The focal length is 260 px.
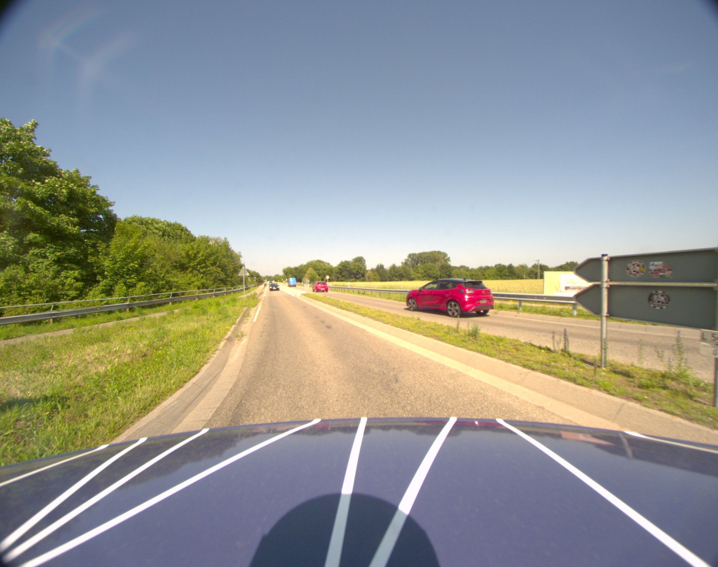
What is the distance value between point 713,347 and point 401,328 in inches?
233

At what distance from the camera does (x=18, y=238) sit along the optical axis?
14471mm

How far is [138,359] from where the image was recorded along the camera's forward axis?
5.34 metres

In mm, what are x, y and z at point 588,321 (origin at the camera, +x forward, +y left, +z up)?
(3749, -3332, -549)

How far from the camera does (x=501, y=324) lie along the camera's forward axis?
9423mm

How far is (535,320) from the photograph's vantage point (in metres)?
9.57

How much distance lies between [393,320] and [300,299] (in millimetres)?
15144

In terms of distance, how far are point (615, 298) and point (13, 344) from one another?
1689 centimetres

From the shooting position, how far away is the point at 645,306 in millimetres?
3061

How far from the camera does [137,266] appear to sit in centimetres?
1837

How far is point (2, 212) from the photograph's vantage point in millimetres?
13508

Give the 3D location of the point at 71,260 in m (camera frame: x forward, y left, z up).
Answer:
(15.82, 16.77, 1.37)

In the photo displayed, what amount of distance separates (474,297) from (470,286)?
581 mm

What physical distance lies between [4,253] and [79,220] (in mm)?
5031

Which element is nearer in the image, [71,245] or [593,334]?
[593,334]

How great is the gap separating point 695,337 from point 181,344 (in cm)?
901

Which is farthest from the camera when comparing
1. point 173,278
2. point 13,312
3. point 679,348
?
point 173,278

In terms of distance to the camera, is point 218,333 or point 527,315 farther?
point 527,315

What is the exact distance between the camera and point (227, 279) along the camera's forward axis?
3684cm

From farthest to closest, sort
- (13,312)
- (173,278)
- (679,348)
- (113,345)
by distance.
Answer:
(173,278) > (13,312) > (113,345) > (679,348)

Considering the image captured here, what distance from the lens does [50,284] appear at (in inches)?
526

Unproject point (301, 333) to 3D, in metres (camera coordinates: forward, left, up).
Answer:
(8.65, 1.88, -1.63)

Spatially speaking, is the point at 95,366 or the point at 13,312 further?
the point at 13,312
